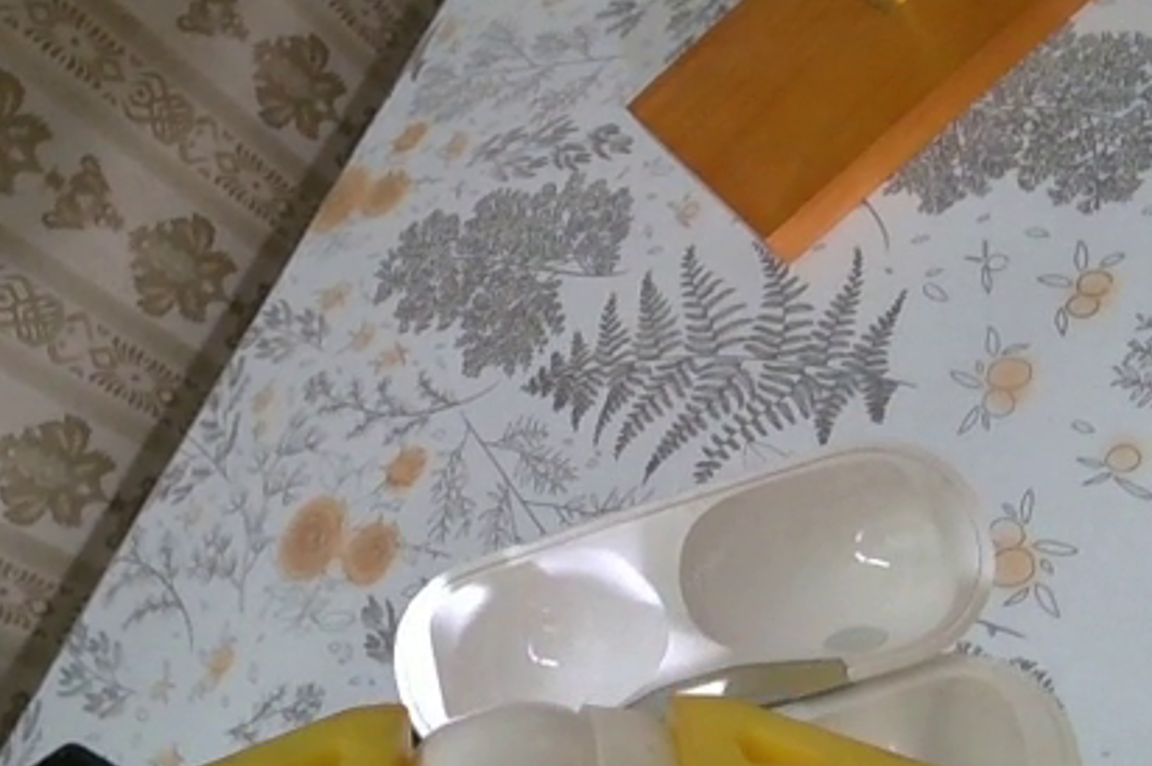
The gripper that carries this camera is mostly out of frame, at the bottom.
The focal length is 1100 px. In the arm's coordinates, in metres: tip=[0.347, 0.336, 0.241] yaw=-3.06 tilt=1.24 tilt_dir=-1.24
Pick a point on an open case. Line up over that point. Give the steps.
Open case: pixel (745, 638)
Spot straight below the gripper: (542, 759)
Error right in the picture ≈ 0.013 m
Error up in the picture ≈ 0.013 m
Picture right, in the arm's axes = (cos(yaw), sin(yaw)) = (cos(-3.06), sin(-3.06)) = (-0.997, -0.082)
Picture up, in the arm's axes = (-sin(yaw), cos(yaw)) = (0.082, -0.997)
Move = error right × picture right + error up × picture up = 0.013 × (-0.997, -0.082) + 0.013 × (0.082, -0.997) = (-0.012, -0.014) m
New position = tip + move = (0.347, 0.336) + (-0.012, -0.014) = (0.335, 0.322) m
Distance to move = √((-0.012)² + (-0.014)²) = 0.018 m
Lined up before the move (within 0.02 m)? 0.018 < 0.02, so yes
